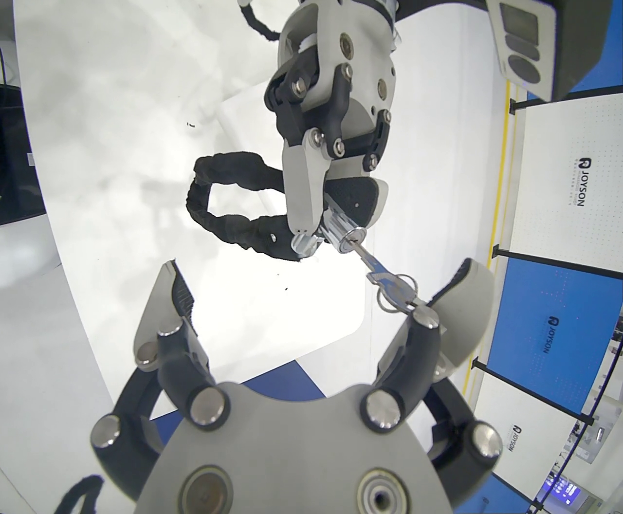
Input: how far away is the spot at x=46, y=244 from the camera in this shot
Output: 51.8 cm
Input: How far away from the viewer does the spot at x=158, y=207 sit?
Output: 37.4 cm
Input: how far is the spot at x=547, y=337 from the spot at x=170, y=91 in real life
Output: 338.7 cm
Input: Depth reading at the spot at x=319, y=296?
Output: 57.4 cm
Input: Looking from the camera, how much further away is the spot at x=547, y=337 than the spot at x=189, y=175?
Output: 170.6 cm
